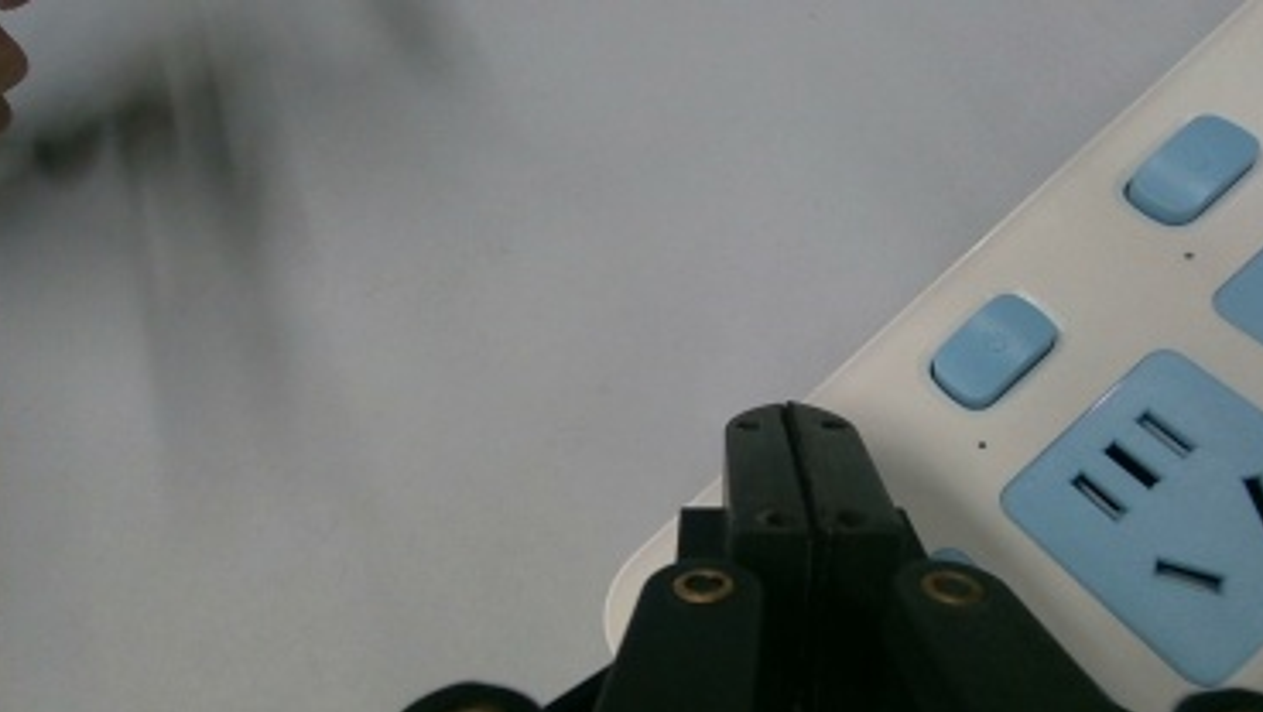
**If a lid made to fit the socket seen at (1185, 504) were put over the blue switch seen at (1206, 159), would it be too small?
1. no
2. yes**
1.

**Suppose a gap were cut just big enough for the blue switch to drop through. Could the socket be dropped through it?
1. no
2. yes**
1.

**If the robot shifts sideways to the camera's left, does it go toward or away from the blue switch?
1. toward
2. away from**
2.

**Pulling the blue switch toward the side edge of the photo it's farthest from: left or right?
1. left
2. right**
1.

